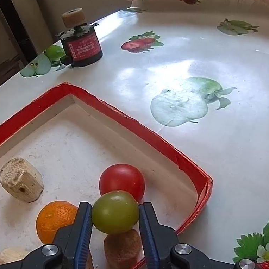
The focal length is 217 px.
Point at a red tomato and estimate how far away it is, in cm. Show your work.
Position in the image: (121, 180)
Opposite edges: (100, 176), (145, 186)
Size in pixels = √((145 − 100)² + (186 − 176)²) = 46 px
True size ≈ 3.1 cm
Depth = focal length × true size / size in pixels = 217 × 3.1 / 46 = 14.6 cm
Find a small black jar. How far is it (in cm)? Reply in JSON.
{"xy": [81, 48], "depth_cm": 30.5}
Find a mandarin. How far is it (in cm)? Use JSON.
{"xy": [56, 220], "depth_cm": 13.0}
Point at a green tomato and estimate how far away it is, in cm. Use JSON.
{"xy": [115, 212], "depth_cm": 11.2}
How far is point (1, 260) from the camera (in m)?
0.121
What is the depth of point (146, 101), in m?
0.231
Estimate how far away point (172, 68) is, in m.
0.263
